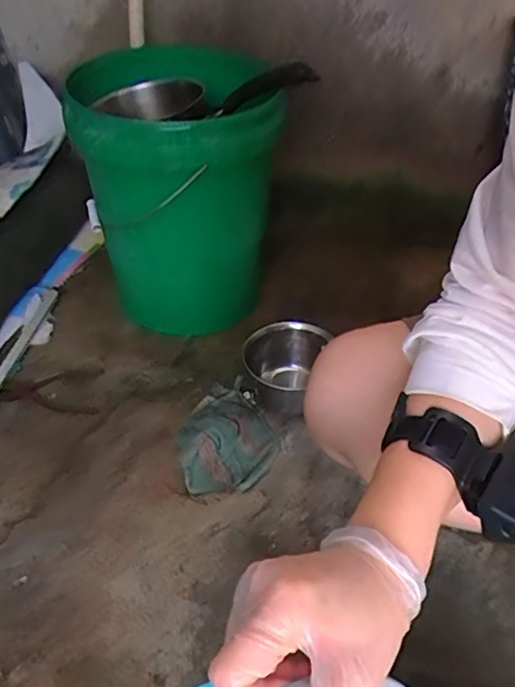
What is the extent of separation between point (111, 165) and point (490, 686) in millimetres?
739

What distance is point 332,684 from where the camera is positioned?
25.8 cm

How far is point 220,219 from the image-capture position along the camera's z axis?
83.3 centimetres

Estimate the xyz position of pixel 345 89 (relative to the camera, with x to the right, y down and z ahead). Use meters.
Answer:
(0.165, -0.475, 1.033)

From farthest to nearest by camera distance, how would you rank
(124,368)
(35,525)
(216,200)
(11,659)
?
(124,368), (216,200), (35,525), (11,659)

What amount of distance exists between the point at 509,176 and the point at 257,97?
0.514m

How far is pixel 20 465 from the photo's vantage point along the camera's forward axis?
780mm

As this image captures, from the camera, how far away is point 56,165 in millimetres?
1137

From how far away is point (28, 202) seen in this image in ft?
3.457

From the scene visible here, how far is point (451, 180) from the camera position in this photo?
1.039 metres

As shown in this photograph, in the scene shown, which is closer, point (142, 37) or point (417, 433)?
point (417, 433)

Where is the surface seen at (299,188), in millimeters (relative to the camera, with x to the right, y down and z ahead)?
(88, -323, 1148)

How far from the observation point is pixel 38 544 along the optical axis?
69.7 cm

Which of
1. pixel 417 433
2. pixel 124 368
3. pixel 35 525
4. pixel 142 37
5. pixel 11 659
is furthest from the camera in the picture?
pixel 142 37

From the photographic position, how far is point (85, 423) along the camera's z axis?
2.749 feet

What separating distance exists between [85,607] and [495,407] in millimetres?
522

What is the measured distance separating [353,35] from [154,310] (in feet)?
1.936

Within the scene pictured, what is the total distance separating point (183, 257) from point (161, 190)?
12.7 cm

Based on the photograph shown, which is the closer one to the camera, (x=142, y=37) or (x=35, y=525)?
(x=35, y=525)

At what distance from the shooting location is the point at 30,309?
992 millimetres

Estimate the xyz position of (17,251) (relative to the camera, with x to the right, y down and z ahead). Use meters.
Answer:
(-0.448, -0.171, 1.030)

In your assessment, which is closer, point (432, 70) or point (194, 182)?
point (194, 182)

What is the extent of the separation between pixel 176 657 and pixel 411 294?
72.0cm
